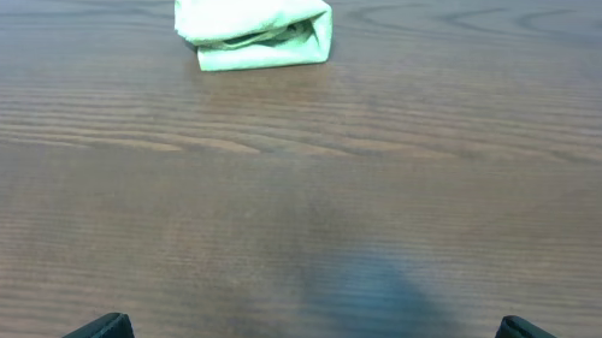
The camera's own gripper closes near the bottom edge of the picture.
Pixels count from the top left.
gripper approach offset of the cloth located at (x=254, y=22):
12.8 inches
pre-approach TCP alignment for the cloth located at (x=254, y=22):
2.0 inches to the left; 2.3 inches up
